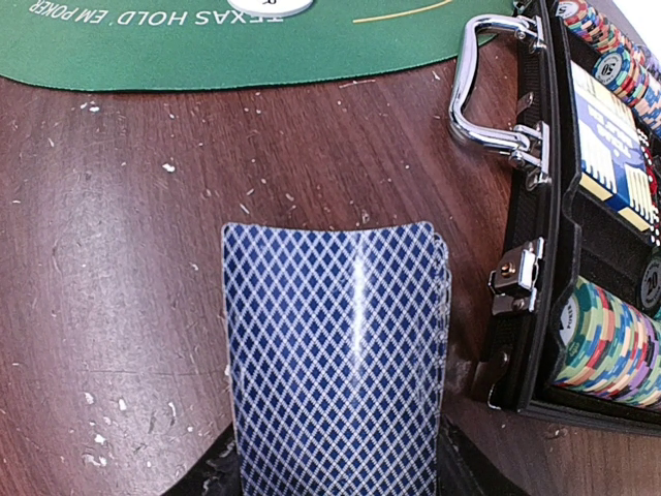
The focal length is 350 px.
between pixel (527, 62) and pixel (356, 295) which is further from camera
Pixel (527, 62).

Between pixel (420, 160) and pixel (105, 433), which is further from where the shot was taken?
Pixel (420, 160).

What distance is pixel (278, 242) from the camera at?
Roughly 89 millimeters.

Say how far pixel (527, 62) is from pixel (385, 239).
Roughly 159 millimeters.

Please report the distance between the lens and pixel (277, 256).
Roughly 88 millimeters.

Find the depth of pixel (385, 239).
Roughly 92 millimeters.

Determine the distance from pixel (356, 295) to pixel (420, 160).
Roughly 78 millimeters.

